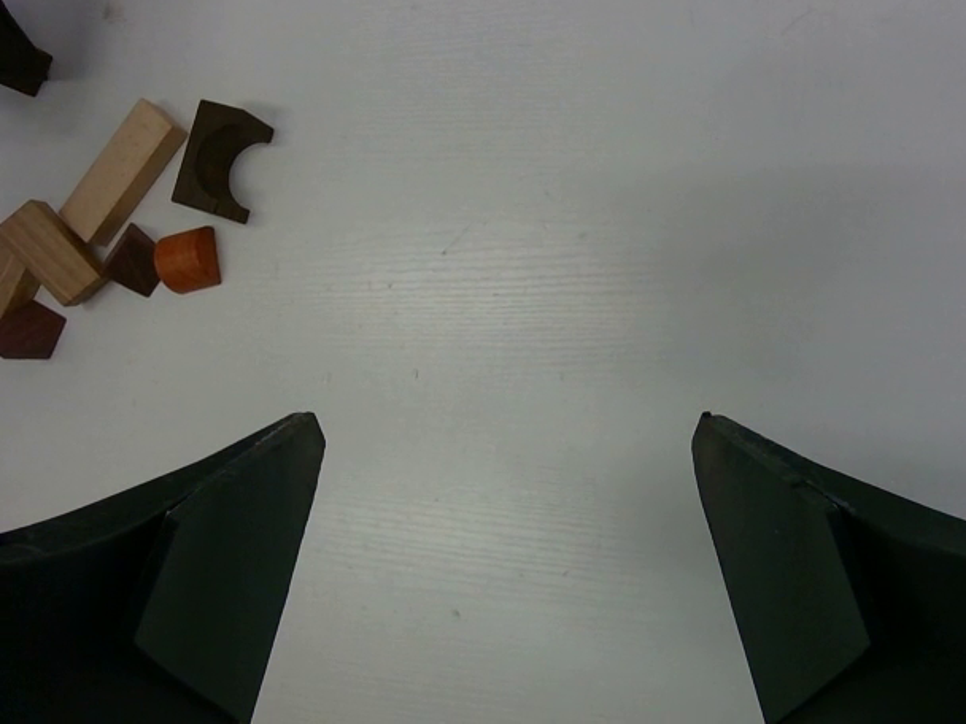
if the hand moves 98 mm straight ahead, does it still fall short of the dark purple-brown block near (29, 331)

Yes.

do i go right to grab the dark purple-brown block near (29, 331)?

No.

